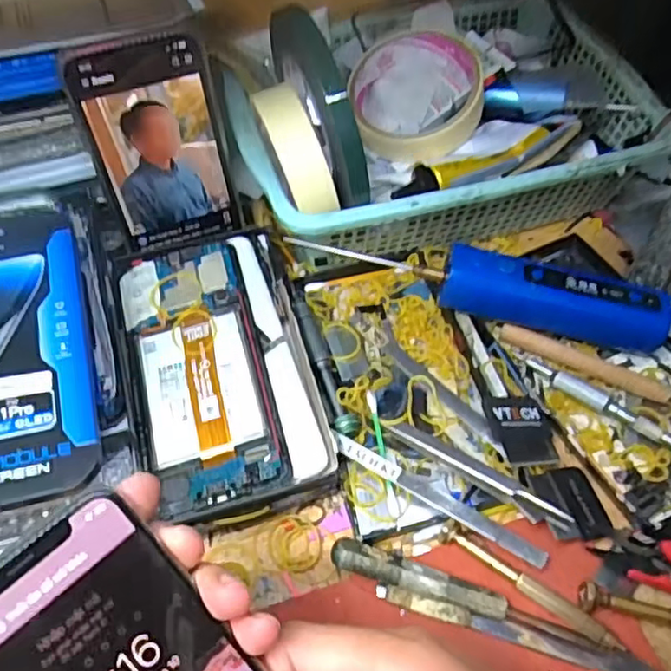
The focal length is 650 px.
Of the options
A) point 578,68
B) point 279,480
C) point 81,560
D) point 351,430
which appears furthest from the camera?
point 578,68

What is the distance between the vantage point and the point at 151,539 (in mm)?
216

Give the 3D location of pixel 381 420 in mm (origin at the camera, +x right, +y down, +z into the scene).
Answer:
(25, 47, 359)

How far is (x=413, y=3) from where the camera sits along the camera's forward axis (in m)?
0.47

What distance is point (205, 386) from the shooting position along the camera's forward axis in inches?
13.65

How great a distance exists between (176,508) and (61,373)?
84 millimetres

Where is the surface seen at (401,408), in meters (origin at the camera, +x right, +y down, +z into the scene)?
(0.037, 0.041, 0.361)

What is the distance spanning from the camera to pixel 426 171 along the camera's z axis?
395 millimetres

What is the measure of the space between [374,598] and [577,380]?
17.0cm

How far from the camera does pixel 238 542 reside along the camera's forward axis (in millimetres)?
336

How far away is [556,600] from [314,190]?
245 mm

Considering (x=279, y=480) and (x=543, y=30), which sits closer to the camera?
(x=279, y=480)

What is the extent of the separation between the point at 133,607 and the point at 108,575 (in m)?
0.01

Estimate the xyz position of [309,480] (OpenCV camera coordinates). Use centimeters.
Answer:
(-1.3, 7.4, 33.1)

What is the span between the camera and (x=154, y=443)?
33.6 centimetres

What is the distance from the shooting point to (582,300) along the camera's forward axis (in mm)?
376

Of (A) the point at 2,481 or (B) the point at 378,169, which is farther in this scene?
(B) the point at 378,169

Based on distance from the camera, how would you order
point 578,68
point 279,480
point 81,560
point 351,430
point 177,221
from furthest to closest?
1. point 578,68
2. point 177,221
3. point 351,430
4. point 279,480
5. point 81,560

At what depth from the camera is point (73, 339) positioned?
30.8 centimetres

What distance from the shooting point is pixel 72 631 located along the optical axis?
200mm

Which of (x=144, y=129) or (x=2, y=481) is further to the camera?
(x=144, y=129)

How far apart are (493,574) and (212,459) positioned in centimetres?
15.1

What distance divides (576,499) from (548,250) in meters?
0.18
